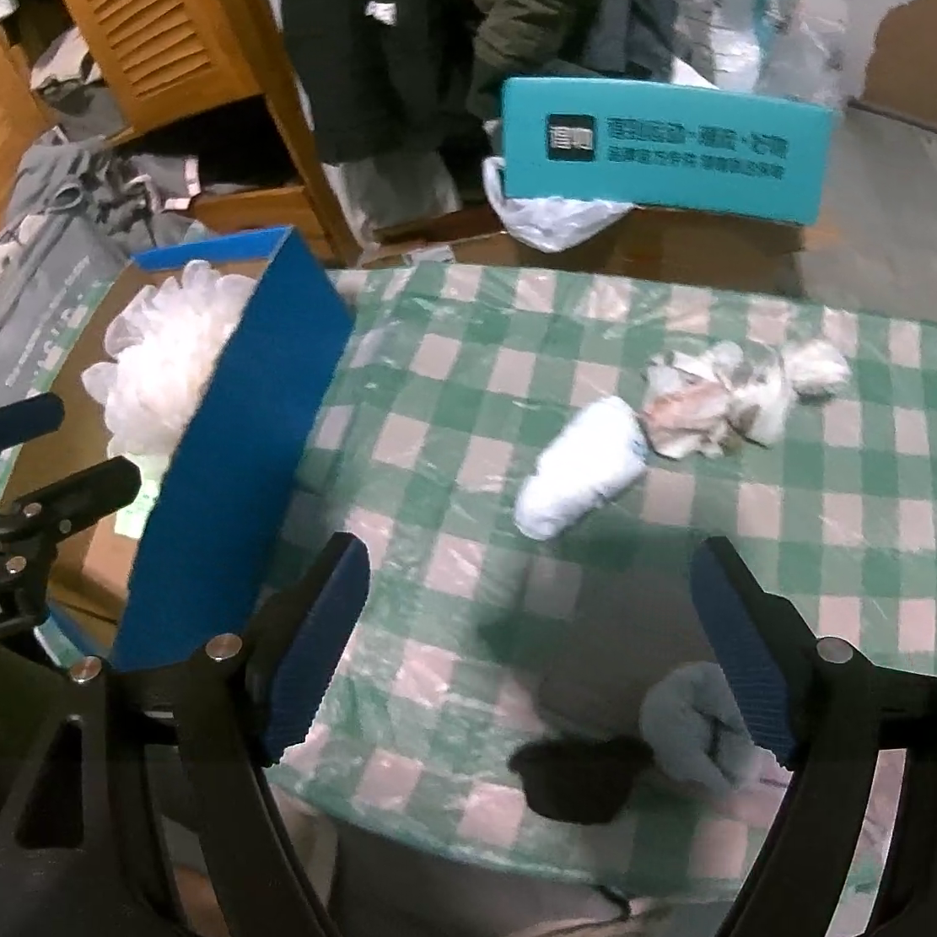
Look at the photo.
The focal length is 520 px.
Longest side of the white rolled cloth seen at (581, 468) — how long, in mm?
93 millimetres
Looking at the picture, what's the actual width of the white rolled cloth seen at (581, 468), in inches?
1.9 inches
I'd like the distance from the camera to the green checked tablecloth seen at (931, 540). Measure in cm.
26.6 centimetres
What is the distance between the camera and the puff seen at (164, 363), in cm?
27.7 centimetres
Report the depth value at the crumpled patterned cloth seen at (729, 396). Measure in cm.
30.3 centimetres
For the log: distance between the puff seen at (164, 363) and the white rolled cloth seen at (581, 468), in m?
0.274 metres
